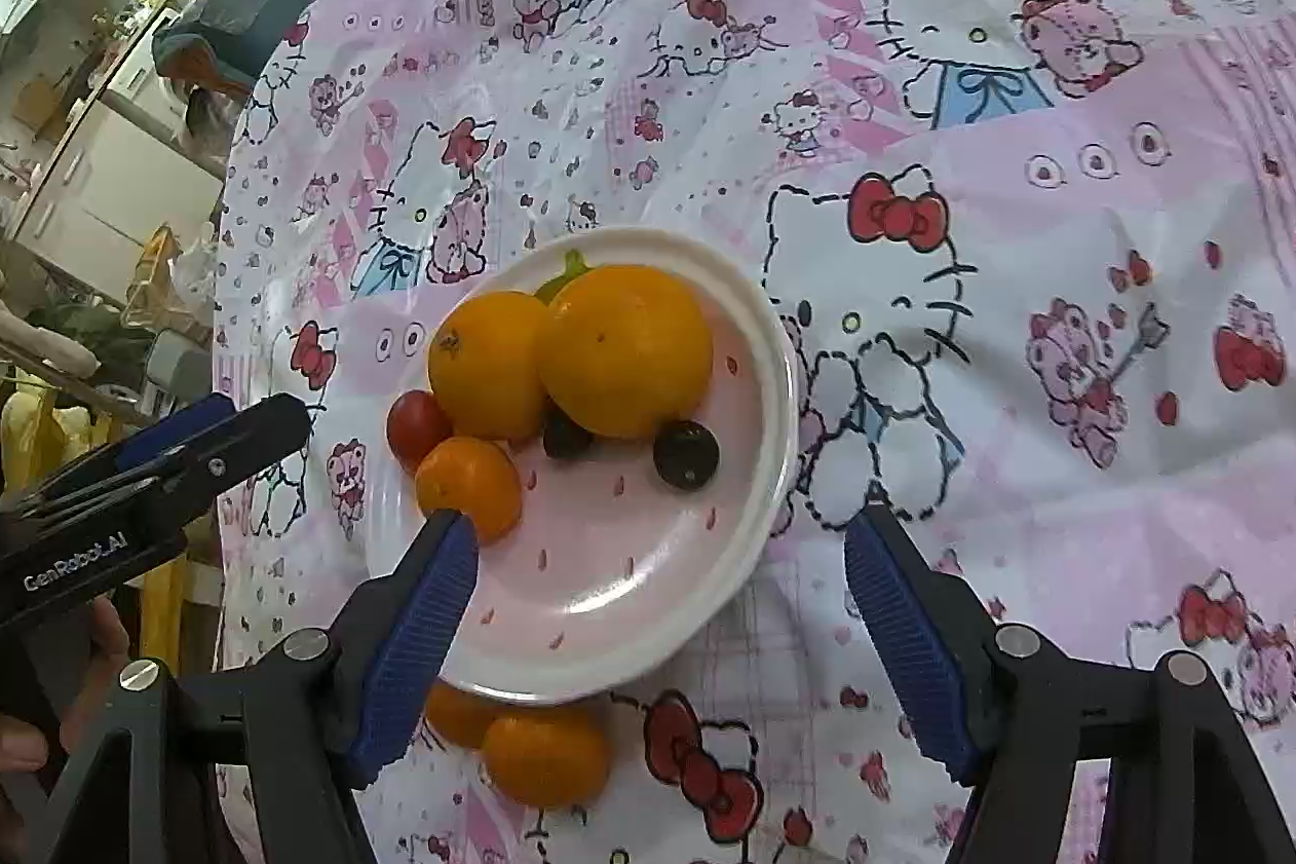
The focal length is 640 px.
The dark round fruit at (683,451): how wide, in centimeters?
2.3 cm, roughly.

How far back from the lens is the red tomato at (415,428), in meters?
It's 0.257 m away.

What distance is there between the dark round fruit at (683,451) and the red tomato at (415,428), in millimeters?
Estimated: 120 mm.

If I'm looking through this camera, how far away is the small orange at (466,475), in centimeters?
Maybe 23.5 cm.

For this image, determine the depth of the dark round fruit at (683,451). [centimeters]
About 21.7 cm from the camera.

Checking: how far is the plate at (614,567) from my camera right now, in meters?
0.227 m or so.

